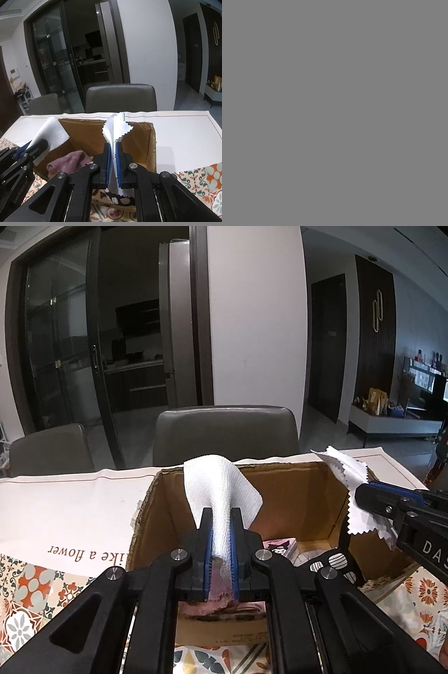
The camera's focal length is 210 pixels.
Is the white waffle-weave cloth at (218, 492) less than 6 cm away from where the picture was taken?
No
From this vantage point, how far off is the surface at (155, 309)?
~252.6 cm
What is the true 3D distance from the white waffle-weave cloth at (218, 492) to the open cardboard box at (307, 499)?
~15.0 cm
